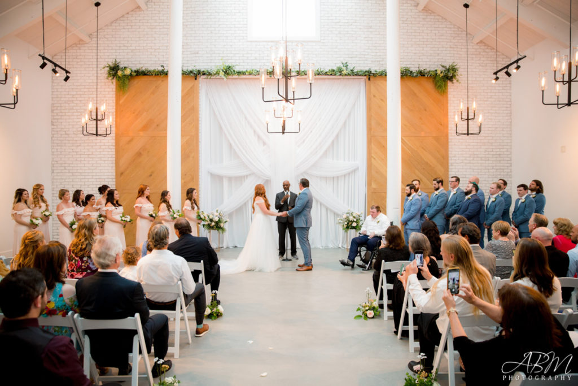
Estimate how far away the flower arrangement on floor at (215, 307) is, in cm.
550.8
